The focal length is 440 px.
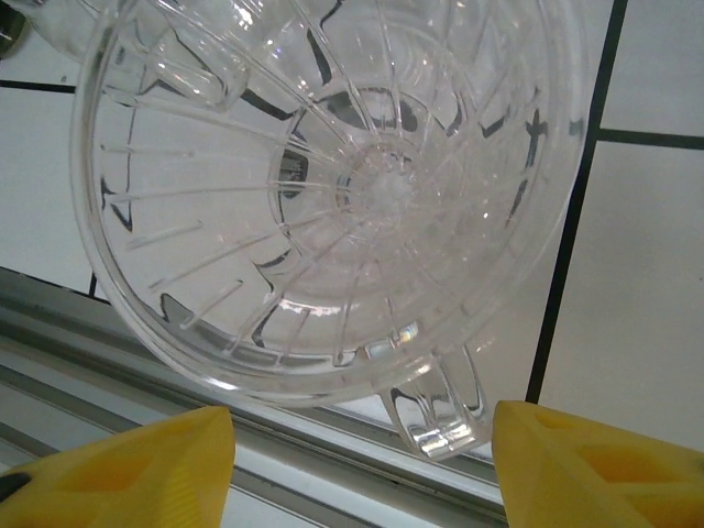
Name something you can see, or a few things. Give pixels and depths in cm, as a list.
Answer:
- metal rail (274, 448): 16.5 cm

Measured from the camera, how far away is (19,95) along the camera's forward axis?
0.757 feet

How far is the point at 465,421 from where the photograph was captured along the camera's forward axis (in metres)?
0.144

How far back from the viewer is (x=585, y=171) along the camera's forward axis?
13.5cm

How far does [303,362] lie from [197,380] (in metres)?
0.040

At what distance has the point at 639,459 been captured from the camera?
0.223 ft

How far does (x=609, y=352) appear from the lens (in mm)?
131

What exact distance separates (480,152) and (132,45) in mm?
170

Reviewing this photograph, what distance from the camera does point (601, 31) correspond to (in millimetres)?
134

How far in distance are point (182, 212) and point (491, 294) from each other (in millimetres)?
133

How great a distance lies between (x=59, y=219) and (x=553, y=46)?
232 mm

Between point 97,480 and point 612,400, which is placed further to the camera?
point 612,400

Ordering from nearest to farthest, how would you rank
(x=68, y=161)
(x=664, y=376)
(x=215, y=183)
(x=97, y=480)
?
(x=97, y=480), (x=664, y=376), (x=215, y=183), (x=68, y=161)

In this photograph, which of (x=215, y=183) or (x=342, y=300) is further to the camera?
(x=215, y=183)

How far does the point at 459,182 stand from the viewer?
148 mm

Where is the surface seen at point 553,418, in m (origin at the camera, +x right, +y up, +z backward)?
(0.038, -0.028, -0.080)

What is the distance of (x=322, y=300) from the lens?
0.542 feet

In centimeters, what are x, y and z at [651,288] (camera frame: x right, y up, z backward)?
(8.9, -0.6, -12.8)
